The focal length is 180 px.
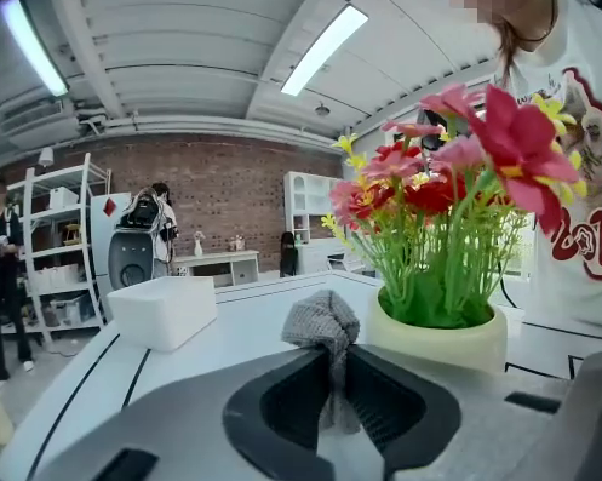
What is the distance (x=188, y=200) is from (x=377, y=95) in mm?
3143

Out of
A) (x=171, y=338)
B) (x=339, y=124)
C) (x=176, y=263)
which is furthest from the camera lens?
(x=339, y=124)

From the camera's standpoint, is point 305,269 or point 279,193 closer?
point 305,269

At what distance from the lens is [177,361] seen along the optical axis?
17.0cm

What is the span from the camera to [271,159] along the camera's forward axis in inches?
121.03

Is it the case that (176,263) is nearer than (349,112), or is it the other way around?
(176,263)

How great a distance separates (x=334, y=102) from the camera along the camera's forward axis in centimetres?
248.2

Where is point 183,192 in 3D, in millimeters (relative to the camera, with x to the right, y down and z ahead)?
(-1723, -714, 2512)

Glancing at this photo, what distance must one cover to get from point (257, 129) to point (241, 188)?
93.8 cm

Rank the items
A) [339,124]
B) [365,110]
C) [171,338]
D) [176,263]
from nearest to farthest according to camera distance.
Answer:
[171,338] → [176,263] → [365,110] → [339,124]

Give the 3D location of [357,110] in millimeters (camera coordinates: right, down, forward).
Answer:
(867, -2197, 2647)

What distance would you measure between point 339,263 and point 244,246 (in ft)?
4.783

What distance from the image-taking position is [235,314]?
0.309 m

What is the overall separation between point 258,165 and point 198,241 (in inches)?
59.85

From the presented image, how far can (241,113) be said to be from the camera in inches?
106.70

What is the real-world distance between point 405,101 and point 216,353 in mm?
3348

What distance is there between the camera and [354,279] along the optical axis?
1.635 ft

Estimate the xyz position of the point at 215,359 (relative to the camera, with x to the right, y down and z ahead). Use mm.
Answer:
(-101, 130, 178)

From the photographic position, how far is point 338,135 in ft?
11.533

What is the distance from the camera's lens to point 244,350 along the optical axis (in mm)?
196

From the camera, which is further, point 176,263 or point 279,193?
point 279,193

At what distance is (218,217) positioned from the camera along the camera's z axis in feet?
8.997

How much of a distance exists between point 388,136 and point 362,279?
3182 mm
